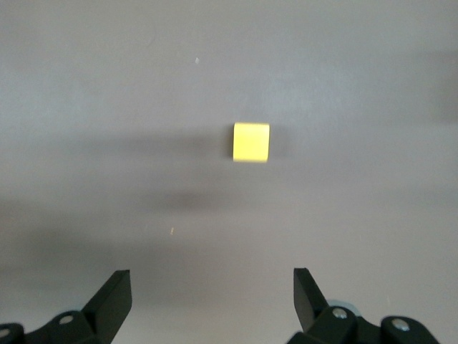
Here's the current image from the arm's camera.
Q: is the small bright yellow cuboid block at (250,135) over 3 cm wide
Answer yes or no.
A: Yes
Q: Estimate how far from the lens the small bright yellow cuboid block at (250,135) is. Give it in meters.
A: That's 0.385 m.
